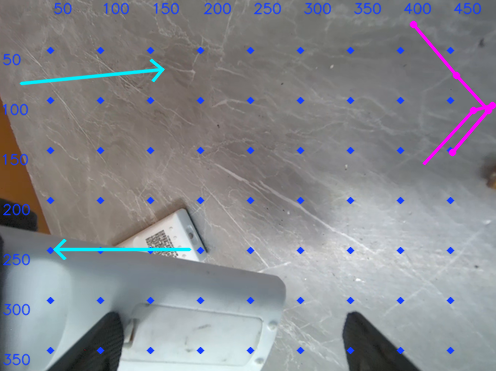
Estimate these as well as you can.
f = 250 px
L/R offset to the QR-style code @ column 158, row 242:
Left by 7 cm
